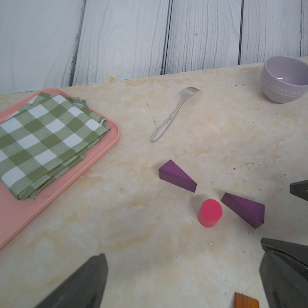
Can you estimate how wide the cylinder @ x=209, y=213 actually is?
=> About 2.8 cm across.
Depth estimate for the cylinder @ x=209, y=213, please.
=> The depth is 23.3 cm.
